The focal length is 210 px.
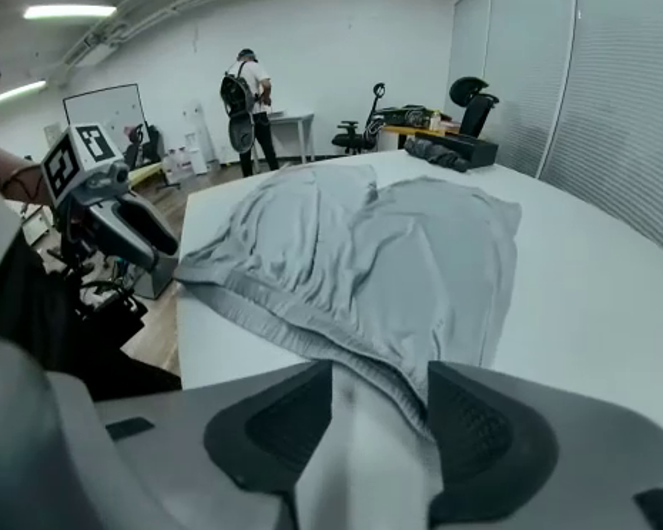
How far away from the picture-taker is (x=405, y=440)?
0.413 ft

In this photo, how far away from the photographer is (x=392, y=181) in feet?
1.535

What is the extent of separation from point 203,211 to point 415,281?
442mm

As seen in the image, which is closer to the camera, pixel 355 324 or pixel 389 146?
pixel 355 324

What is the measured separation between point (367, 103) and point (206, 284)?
3.247 meters

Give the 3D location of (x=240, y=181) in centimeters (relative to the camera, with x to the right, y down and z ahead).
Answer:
(-25.2, -21.9, 55.9)

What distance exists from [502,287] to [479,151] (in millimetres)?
579

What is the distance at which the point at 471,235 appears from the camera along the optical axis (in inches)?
11.01

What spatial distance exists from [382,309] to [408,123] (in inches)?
67.08

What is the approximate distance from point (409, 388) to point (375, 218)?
0.259 m

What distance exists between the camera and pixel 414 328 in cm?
19.1

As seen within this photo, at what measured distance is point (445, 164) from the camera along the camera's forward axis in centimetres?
55.2

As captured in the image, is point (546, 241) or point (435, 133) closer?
point (546, 241)

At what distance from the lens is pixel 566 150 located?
0.581m

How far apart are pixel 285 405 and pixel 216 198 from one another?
0.521 m

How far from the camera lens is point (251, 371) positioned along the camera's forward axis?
18.5 cm

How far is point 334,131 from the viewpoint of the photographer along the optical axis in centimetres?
289.1

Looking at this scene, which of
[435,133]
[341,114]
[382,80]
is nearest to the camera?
[435,133]

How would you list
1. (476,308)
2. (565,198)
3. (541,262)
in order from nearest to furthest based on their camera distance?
(476,308) → (541,262) → (565,198)

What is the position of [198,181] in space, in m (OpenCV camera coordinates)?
(-2.082, -1.237, 3.081)

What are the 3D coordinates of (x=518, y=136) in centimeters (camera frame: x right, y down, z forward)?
(118.6, -86.4, 94.5)

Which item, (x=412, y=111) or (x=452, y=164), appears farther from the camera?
(x=412, y=111)

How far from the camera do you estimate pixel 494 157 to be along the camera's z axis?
0.594m
